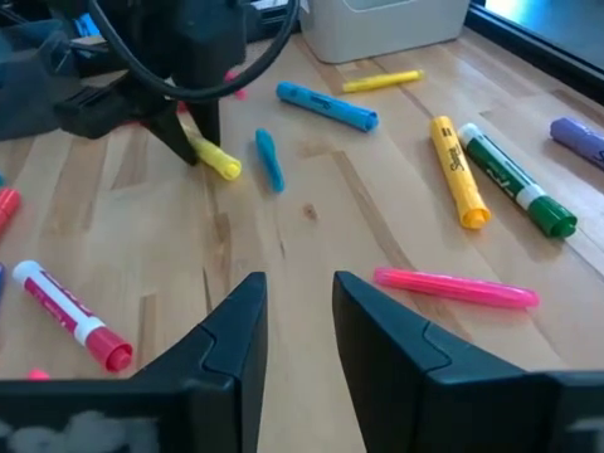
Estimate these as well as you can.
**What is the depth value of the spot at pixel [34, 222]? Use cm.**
around 32.9 centimeters

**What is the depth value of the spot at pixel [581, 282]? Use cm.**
around 25.1 centimeters

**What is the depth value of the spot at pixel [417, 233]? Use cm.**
around 28.8 centimeters

